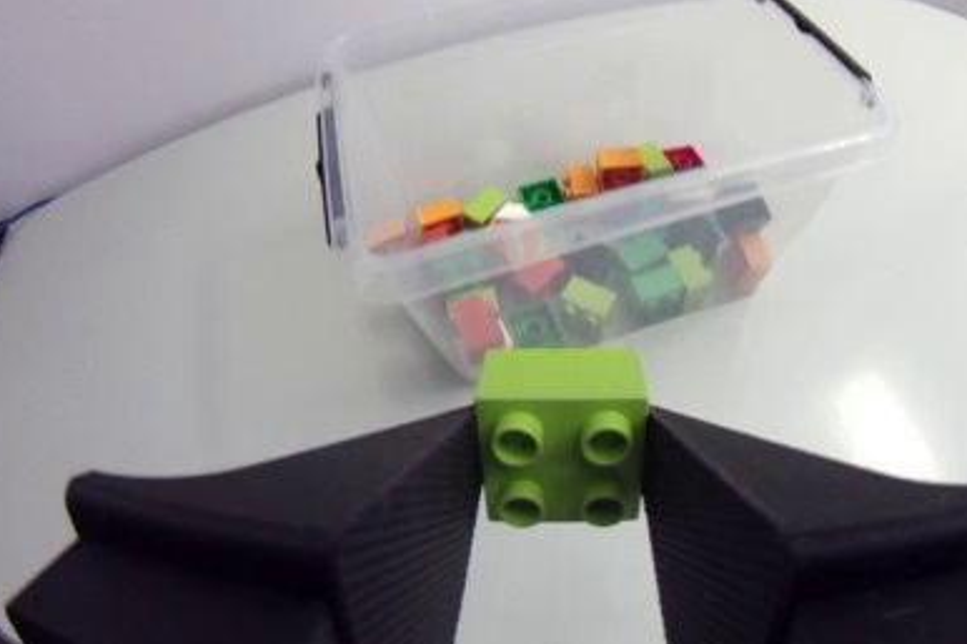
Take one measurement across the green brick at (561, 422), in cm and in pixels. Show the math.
Real size ≈ 3.4 cm
Opposite edges: (561, 349), (561, 522)
Apparent size = 522 - 349 = 173 px
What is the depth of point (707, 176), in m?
0.227
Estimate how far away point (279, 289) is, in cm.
40.9
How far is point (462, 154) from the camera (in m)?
0.386
